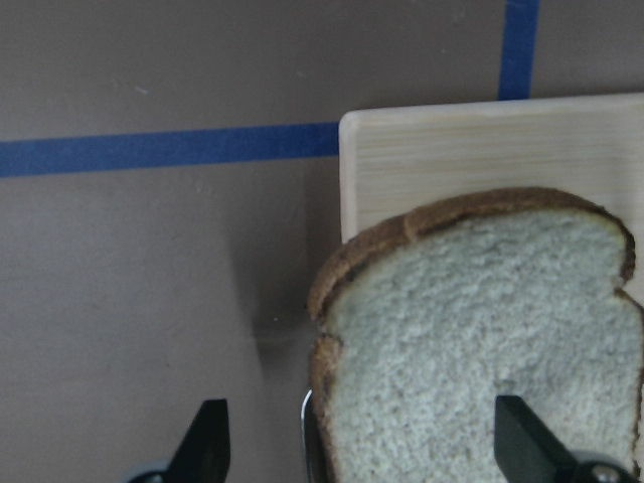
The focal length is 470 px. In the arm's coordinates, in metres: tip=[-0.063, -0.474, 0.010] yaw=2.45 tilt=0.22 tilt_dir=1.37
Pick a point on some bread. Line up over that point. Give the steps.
Bread: pixel (475, 297)
Where the gripper would land: (358, 410)
Error right in the image ≈ 0.031 m
Error up in the image ≈ 0.048 m
Image right, in the arm's axes = (cos(yaw), sin(yaw)) = (cos(2.45), sin(2.45)) = (-0.770, 0.638)
Image up, in the arm's axes = (-sin(yaw), cos(yaw)) = (-0.638, -0.770)
Move = error right × image right + error up × image up = 0.031 × (-0.770, 0.638) + 0.048 × (-0.638, -0.770) = (-0.054, -0.017) m
Goal = tip + move = (-0.063, -0.474) + (-0.054, -0.017) = (-0.117, -0.491) m
Length of the move = √((-0.054)² + (-0.017)²) = 0.057 m
Lined up before moving (within 0.02 m)? 0.057 ≥ 0.02, so no
